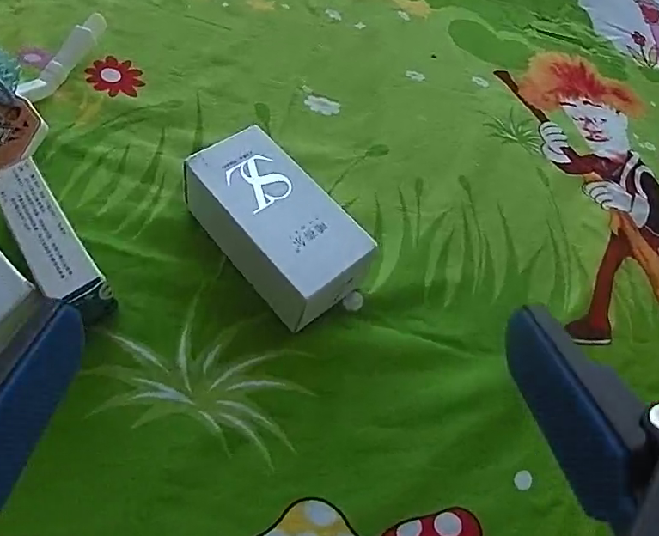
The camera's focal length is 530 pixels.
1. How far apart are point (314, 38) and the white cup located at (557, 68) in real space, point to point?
The camera can't see the white cup from here.
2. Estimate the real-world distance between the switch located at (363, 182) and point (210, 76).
I can't see the switch here.
3. Ranking the grey box located at (280, 225) and point (467, 1) by distance from the camera, which comes out farther?
Point (467, 1) lies farther out.
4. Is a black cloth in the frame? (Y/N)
N
5. Point to the green cartoon-printed cloth, then give the depth in centimeters.
(375, 47), 34.2 cm
